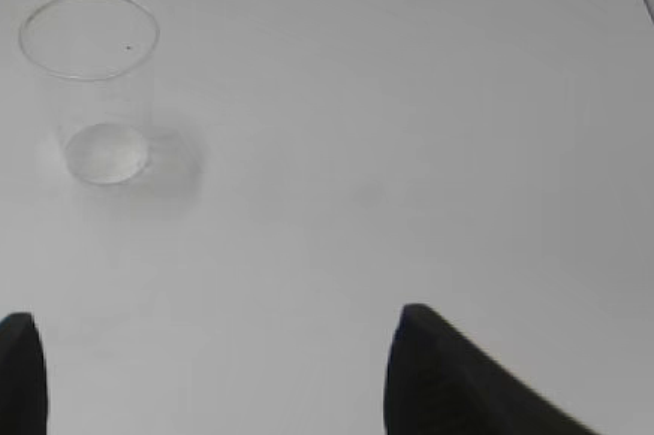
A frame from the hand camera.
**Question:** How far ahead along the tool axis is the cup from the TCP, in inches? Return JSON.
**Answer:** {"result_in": 13.5}

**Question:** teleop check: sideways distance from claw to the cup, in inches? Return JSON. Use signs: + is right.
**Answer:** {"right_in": -2.9}

